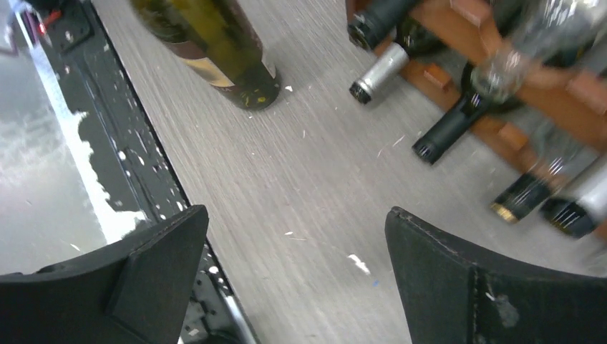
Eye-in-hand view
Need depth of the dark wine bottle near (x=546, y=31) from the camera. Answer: 8.0 in
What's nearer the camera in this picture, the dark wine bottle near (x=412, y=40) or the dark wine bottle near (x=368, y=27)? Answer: the dark wine bottle near (x=368, y=27)
